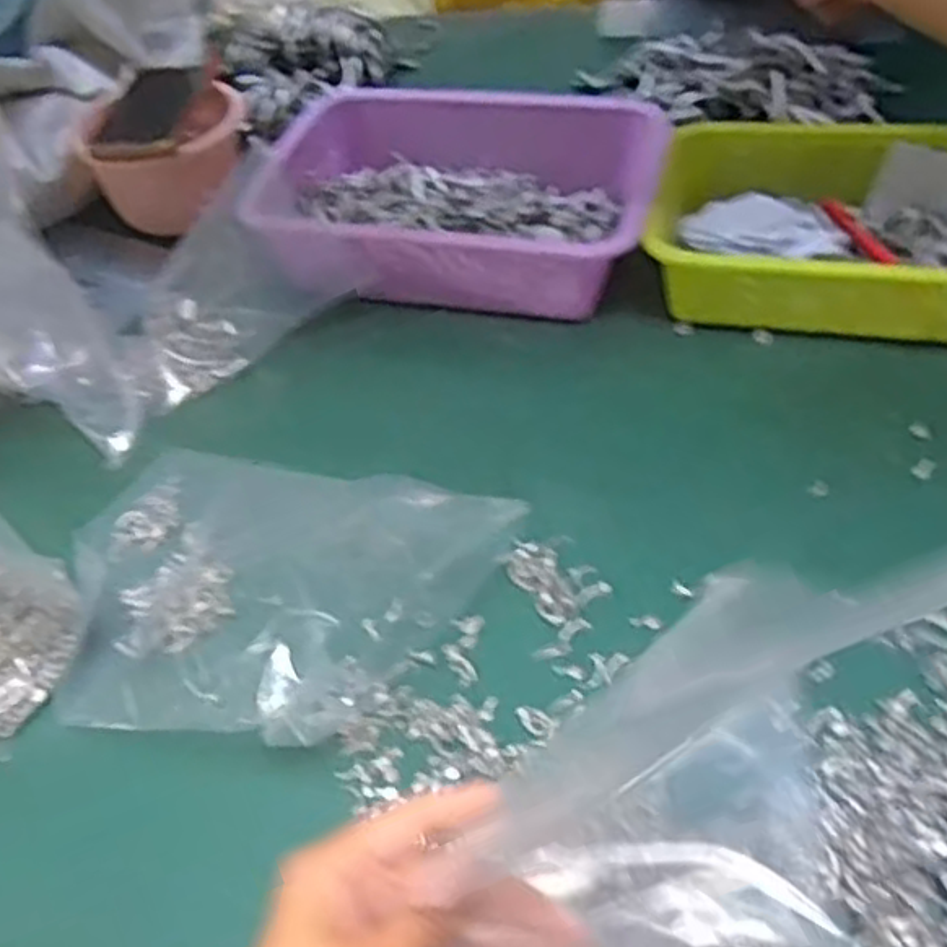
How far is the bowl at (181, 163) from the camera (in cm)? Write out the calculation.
Opposite edges: (81, 153), (242, 153)
Physical span ≈ 14.5 cm
Span in the image = 242 - 81 = 161 px
Focal length ≈ 980 px
Depth = focal length * physical span / span in the image = 980 * 14.5 / 161 = 88.3 cm
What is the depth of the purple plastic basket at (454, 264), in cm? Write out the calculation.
Opposite edges: (244, 182), (645, 223)
Physical span ≈ 32.9 cm
Span in the image = sqrt((645 - 244)^2 + (223 - 182)^2) = 403 px
Depth = focal length * physical span / span in the image = 980 * 32.9 / 403 = 80.0 cm
